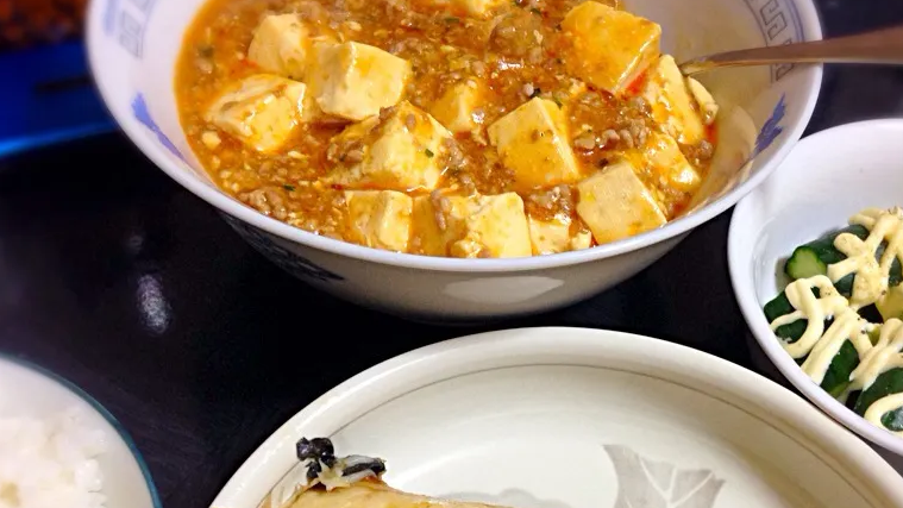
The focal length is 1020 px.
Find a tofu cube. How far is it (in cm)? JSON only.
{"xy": [392, 151], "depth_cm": 31.8}
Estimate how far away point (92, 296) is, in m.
0.360
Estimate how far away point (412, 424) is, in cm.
32.1
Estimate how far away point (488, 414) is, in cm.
32.8
